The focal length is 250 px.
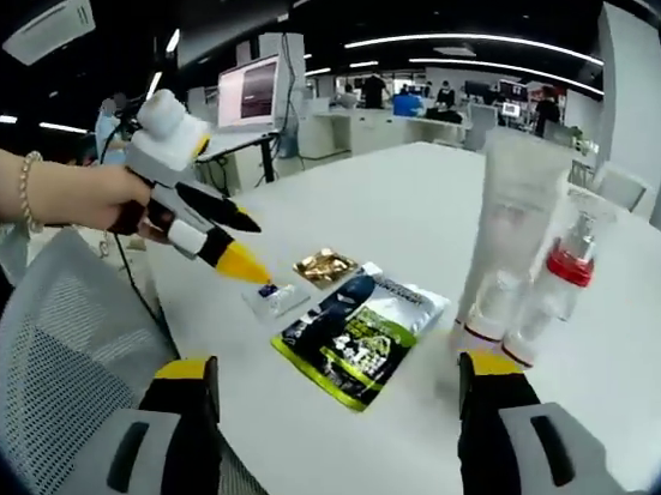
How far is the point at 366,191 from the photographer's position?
0.564 meters

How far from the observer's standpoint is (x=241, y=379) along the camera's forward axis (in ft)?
0.668

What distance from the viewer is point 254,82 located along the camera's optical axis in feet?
2.128

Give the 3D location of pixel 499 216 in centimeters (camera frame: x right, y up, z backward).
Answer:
(11.1, 2.1, -14.0)

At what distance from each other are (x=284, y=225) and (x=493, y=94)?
535.0 centimetres

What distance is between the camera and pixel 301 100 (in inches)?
135.26

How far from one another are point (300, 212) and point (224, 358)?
0.326 metres

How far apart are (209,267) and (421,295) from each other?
303mm

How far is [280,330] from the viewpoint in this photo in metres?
0.254

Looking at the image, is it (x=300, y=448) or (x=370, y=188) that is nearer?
(x=300, y=448)

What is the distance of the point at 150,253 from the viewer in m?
0.413

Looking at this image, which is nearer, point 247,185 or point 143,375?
point 143,375

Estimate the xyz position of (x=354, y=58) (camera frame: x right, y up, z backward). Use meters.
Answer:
(0.477, 4.044, -4.305)

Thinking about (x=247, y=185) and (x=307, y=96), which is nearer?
(x=247, y=185)

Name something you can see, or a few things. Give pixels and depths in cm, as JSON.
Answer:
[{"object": "tabletop", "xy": [414, 198], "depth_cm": 51.4}, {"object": "dark pouch", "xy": [392, 296], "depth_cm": 27.5}]

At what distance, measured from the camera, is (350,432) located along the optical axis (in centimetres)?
15.8

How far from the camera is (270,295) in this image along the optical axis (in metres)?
0.300

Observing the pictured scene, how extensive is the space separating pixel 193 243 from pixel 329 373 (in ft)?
0.517
